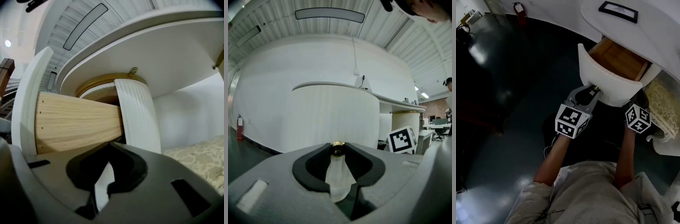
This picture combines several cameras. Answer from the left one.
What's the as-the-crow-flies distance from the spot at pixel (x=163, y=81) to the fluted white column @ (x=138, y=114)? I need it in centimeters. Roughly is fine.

25 cm

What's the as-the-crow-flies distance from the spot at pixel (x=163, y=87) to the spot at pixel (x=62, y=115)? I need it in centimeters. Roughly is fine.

46 cm

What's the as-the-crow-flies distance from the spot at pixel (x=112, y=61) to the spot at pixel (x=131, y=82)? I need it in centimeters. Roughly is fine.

8 cm

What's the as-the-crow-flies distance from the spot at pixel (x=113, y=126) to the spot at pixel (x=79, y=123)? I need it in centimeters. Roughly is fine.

8 cm

